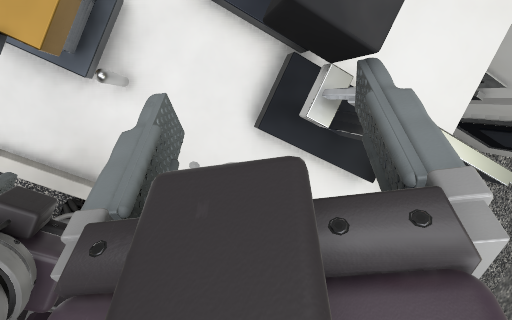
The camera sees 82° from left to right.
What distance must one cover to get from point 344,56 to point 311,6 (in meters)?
0.037

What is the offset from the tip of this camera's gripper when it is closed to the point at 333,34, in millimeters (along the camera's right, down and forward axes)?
(29, -20, -33)

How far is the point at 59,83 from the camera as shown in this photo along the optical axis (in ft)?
1.256

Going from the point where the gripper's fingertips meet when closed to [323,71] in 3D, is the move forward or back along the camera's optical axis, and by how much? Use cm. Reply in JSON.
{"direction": "forward", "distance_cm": 15.0}

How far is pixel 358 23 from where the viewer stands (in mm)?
116

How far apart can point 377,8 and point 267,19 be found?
0.160ft

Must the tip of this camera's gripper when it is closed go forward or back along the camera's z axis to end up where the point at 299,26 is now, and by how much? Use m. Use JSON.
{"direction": "back", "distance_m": 0.025}

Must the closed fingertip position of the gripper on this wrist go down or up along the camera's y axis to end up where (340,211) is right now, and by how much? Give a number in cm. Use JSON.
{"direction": "down", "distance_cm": 4.4}

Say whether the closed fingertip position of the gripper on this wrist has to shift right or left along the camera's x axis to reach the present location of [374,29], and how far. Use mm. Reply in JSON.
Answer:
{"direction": "right", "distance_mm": 44}

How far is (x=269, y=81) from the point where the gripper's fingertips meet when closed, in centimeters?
30.4

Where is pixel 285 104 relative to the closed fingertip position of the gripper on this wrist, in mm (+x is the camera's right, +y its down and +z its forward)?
(39, -49, 273)

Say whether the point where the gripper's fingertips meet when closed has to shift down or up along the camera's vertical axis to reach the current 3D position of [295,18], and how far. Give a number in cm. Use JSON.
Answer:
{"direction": "up", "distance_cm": 2.8}

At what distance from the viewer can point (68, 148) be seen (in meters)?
0.401

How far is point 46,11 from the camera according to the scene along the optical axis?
0.257 m

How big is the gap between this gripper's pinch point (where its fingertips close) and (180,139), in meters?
0.049

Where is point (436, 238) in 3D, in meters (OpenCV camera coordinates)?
(0.038, 0.016, 0.062)

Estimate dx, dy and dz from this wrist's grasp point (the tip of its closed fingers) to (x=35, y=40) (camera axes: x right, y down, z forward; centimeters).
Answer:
(-19.7, -7.3, 10.5)

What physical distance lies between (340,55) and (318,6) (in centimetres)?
3.5

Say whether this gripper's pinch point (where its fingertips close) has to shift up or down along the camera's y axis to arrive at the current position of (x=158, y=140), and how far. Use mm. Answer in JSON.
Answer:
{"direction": "down", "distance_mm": 22}

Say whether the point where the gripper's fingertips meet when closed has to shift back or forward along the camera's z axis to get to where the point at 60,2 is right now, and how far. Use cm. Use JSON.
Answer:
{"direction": "forward", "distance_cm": 10.6}
